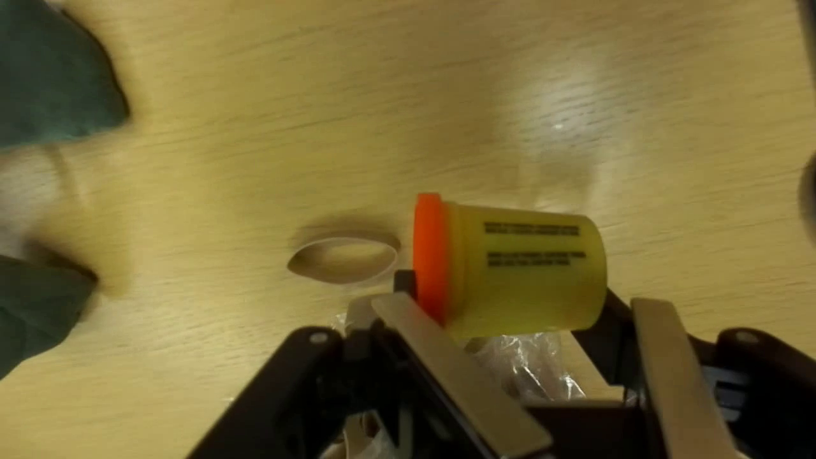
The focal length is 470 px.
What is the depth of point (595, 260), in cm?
14.0
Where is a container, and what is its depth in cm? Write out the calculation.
Pixel: (508, 263)
Edge pixels: (413, 261), (605, 289)
Apparent span = √((605 - 413)² + (289 - 261)²) = 194 px
Real span ≈ 5.9 cm
Distance from the camera = focal length × real span / apparent span = 470 × 5.9 / 194 = 14.3 cm
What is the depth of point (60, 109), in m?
0.202
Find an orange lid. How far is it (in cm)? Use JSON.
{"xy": [429, 211], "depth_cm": 13.7}
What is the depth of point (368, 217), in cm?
22.5
